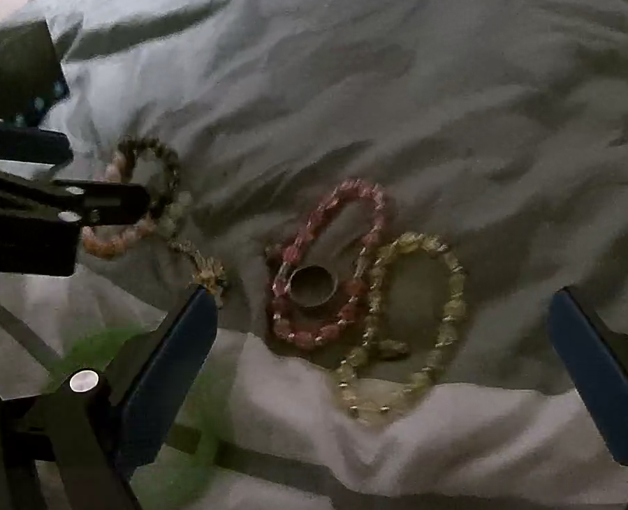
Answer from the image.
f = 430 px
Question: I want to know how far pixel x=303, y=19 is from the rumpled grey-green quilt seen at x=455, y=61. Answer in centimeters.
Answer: 12.0 centimeters

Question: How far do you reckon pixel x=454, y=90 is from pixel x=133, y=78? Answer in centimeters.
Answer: 21.0 centimeters

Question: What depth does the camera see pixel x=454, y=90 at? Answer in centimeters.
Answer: 22.2 centimeters

